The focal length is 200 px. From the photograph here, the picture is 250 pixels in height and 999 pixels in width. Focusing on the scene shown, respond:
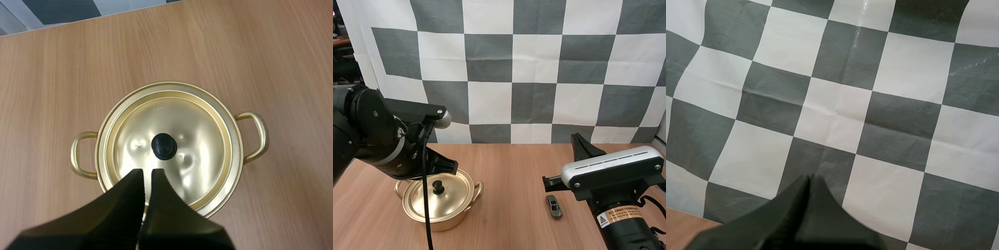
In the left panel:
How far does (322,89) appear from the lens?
31.0 centimetres

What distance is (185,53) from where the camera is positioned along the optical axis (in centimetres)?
35.2

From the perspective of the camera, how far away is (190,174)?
0.23 m

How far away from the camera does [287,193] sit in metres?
0.27

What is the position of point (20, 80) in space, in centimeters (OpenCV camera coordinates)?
(-27.4, -8.2, 36.7)

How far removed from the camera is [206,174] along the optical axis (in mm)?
230

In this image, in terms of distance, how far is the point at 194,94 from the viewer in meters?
0.25

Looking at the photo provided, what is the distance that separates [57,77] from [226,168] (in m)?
0.33

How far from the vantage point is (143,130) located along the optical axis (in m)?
0.25

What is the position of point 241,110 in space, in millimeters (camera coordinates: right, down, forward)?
(110, -22, 313)

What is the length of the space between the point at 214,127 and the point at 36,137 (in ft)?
0.94

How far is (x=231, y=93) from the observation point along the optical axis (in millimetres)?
323

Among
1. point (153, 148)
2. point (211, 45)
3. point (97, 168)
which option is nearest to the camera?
point (153, 148)

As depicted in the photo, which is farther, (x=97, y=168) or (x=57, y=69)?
(x=57, y=69)

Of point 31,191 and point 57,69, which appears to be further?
point 57,69

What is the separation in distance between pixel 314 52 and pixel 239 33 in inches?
5.00

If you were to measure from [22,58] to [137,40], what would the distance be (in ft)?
0.73

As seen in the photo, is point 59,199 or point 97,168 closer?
point 97,168

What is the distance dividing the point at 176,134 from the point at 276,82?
0.641 feet

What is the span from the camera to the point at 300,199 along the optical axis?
268 millimetres

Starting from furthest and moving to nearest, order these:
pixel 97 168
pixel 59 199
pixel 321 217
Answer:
pixel 59 199 → pixel 321 217 → pixel 97 168

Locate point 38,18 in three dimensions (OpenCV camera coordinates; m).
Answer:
(-0.310, -0.250, 0.472)

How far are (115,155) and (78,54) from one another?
231mm
